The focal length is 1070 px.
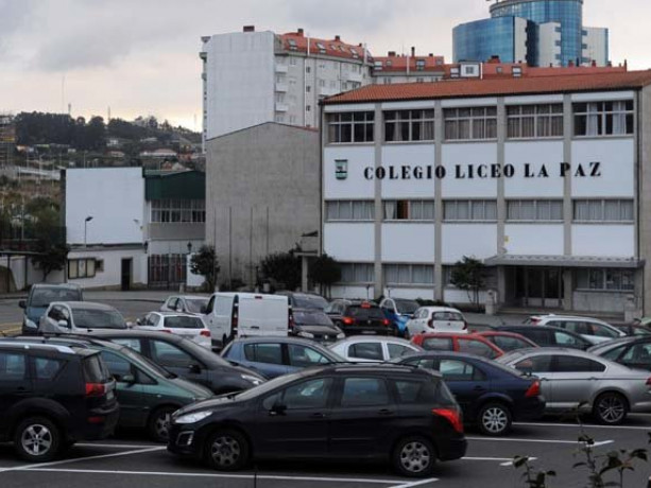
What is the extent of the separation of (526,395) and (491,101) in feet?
130

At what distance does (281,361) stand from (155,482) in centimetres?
745

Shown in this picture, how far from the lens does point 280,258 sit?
63291mm

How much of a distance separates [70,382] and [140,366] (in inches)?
98.5

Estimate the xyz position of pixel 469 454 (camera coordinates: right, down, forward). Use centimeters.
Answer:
(222, 325, 1653)

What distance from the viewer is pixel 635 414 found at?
2189 cm

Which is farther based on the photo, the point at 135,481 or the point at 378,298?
the point at 378,298

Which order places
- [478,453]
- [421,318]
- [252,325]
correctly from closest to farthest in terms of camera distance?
[478,453], [252,325], [421,318]

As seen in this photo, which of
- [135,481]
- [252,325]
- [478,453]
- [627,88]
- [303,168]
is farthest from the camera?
[303,168]

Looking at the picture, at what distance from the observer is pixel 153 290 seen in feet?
238

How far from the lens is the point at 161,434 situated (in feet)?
54.5

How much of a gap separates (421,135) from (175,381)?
142ft

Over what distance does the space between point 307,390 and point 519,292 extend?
146 feet

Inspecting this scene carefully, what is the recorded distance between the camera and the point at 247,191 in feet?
221

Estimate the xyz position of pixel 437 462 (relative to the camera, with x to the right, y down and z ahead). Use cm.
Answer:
(160, 313, 1540)

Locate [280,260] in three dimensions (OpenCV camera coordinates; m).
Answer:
(-2.65, 0.98, 63.26)

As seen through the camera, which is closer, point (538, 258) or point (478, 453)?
point (478, 453)

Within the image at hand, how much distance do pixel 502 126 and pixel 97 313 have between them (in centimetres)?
3301

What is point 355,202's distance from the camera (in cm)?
6037

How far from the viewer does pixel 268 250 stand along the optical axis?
219 feet

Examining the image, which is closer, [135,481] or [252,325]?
[135,481]

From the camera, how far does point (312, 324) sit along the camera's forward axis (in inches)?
1339

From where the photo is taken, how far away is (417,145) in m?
58.5
